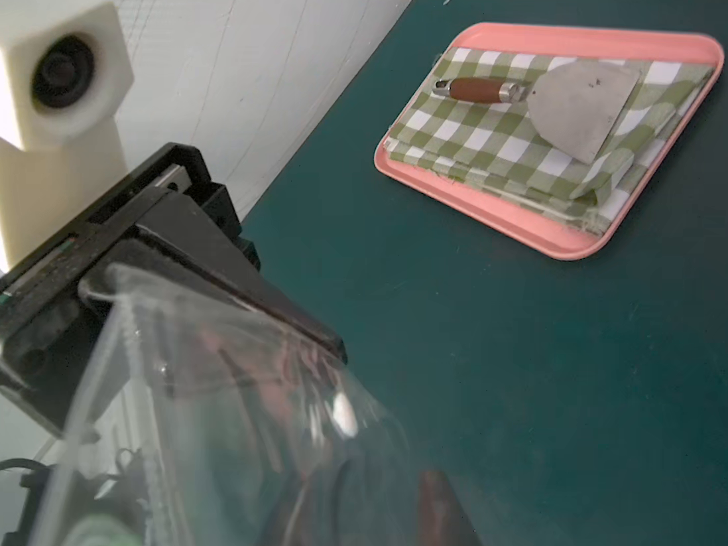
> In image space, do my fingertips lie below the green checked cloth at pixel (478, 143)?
yes
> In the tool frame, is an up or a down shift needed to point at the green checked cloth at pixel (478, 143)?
down
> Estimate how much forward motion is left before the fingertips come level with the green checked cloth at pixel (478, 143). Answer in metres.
around 0.421 m
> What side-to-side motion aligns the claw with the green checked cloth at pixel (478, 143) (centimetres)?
right 13.3 cm
